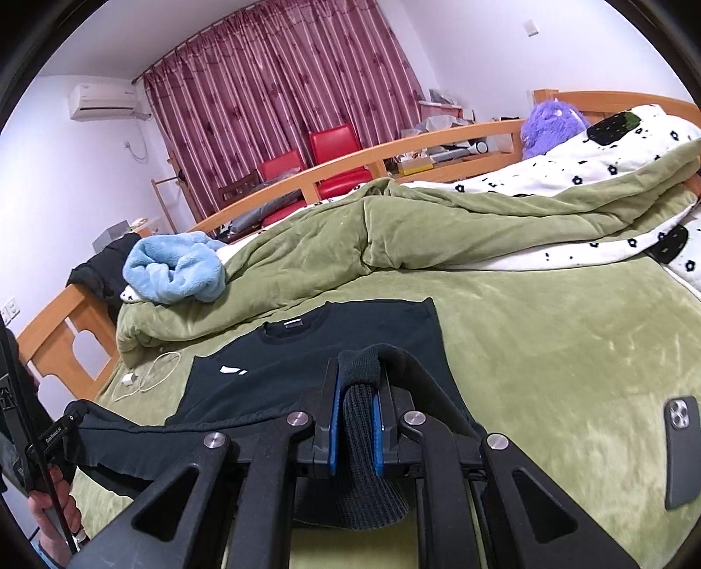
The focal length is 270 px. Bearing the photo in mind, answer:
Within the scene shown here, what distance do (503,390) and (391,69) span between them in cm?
254.8

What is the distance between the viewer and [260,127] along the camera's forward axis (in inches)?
74.42

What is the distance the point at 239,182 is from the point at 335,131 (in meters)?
0.945

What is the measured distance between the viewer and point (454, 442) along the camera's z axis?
0.068m

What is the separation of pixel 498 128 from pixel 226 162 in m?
2.190

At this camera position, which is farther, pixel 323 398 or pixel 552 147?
pixel 552 147

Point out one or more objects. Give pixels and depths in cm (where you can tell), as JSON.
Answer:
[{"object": "phone", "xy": [681, 451]}, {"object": "sweater", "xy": [307, 363], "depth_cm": 42.6}]

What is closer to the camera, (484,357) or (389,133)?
(484,357)

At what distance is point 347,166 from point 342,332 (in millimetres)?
708

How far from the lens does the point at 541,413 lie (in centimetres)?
23.4

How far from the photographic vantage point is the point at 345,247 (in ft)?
2.062

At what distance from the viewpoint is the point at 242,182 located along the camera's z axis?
2.079 meters

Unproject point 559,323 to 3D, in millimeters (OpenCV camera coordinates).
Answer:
(305, 38, 321)

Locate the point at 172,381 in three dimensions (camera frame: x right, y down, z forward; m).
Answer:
(-0.467, 0.211, 0.547)

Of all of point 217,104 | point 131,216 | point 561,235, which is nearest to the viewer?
point 561,235

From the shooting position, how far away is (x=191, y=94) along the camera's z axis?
1.622m

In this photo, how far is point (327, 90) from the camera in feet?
5.829

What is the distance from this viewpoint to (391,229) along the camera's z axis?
578 mm
